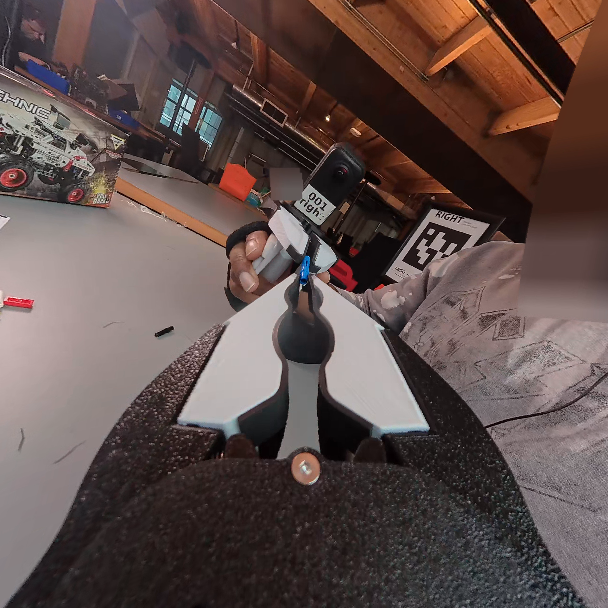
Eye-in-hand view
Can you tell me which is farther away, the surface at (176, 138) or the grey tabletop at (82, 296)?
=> surface at (176, 138)
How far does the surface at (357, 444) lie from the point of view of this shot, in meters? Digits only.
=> 0.069
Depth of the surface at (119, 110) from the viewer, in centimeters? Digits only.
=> 288.1
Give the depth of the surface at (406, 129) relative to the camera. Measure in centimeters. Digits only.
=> 360.1
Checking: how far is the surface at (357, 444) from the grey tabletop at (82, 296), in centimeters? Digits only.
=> 31.4
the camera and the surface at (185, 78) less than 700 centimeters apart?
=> yes
